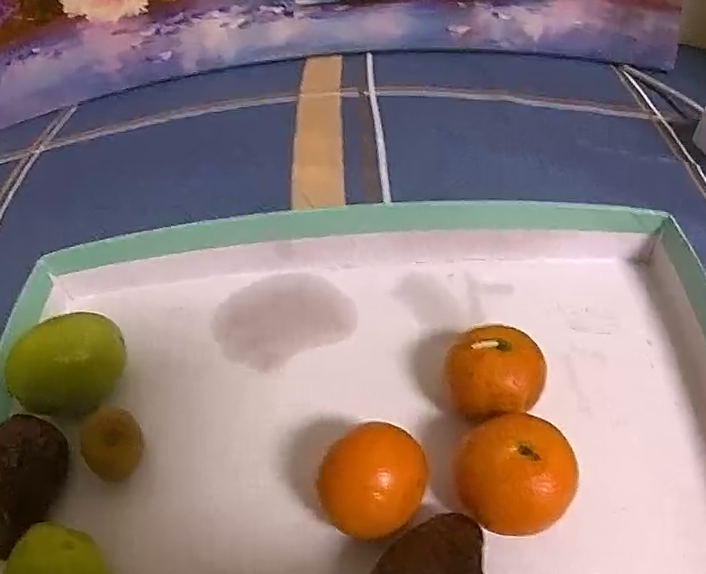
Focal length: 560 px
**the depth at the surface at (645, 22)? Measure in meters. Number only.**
0.37

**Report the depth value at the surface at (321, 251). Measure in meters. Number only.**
0.24

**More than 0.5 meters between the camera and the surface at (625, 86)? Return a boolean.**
false

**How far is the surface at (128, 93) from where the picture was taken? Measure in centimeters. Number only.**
40

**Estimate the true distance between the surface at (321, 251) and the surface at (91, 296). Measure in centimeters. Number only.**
11

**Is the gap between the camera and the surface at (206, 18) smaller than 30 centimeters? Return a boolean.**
false

